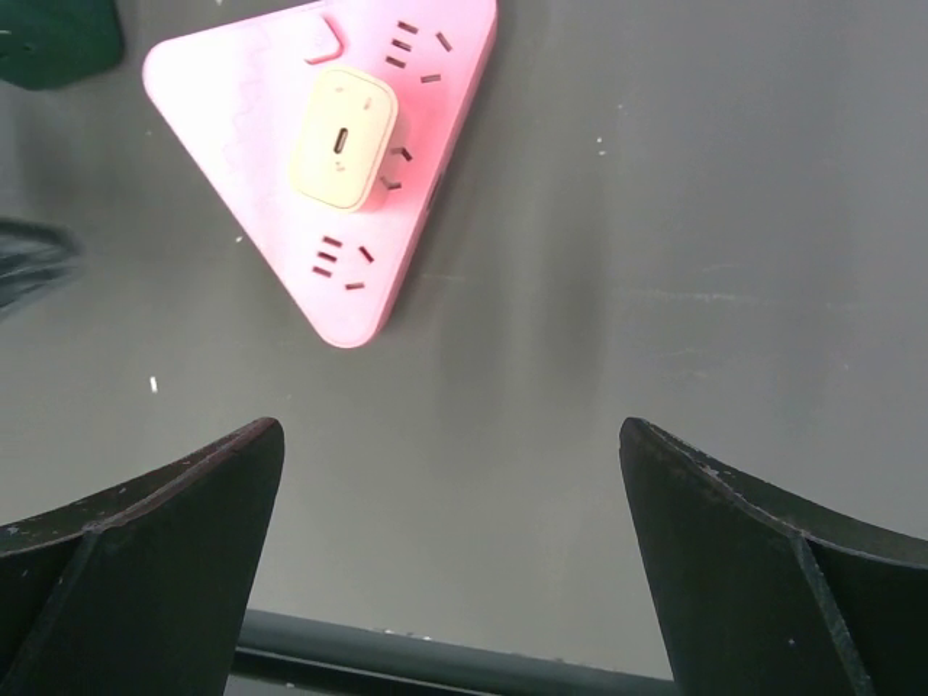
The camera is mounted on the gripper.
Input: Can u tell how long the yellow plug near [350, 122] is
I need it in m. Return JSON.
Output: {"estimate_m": 0.040}
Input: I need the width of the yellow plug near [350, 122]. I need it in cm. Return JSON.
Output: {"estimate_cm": 2.6}
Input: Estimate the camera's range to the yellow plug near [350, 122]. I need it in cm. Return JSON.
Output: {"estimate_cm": 17.4}
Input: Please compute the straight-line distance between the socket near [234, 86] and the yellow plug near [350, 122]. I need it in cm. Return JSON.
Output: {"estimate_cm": 6.9}
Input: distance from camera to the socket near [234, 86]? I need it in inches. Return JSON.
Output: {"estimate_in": 8.3}
